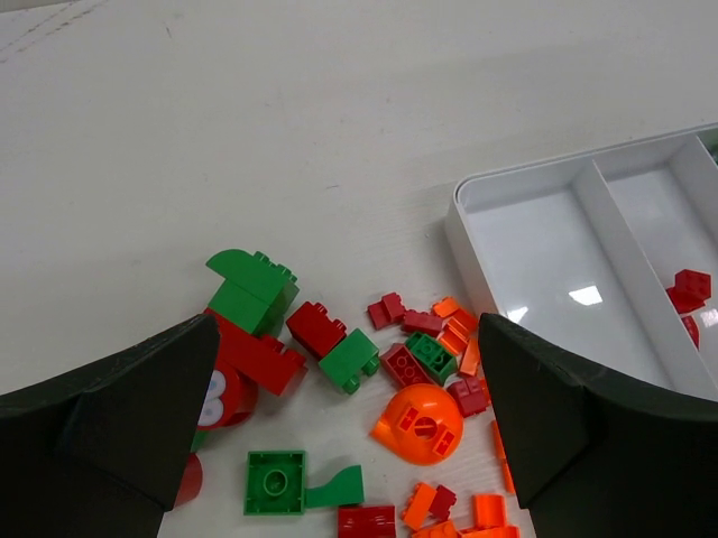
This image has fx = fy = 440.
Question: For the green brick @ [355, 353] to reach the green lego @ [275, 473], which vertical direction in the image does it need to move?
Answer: down

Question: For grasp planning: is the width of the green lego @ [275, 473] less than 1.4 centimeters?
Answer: No.

